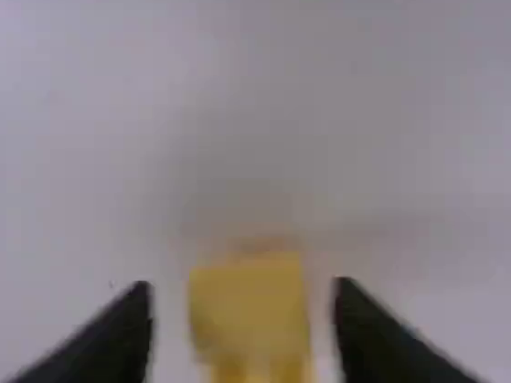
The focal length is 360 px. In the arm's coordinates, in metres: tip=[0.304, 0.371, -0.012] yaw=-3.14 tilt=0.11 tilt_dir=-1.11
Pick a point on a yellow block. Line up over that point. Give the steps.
Yellow block: at (250, 305)
Where the gripper would land: (244, 299)
Gap right in the image ~ 0.001 m
Gap up in the image ~ 0.002 m
Image right, in the arm's axes = (cos(yaw), sin(yaw)) = (cos(-3.14), sin(-3.14)) = (-1.000, -0.002)
Image up, in the arm's axes = (-sin(yaw), cos(yaw)) = (0.002, -1.000)
Move = gap right * image right + gap up * image up = 0.001 * (-1.000, -0.002) + 0.002 * (0.002, -1.000) = (-0.001, -0.002) m
New position = tip + move = (0.304, 0.371) + (-0.001, -0.002) = (0.303, 0.369) m
Distance to move = sqrt((-0.001)**2 + (-0.002)**2) = 0.002 m
Lined up already (within 0.02 m)? 0.002 < 0.02, so yes
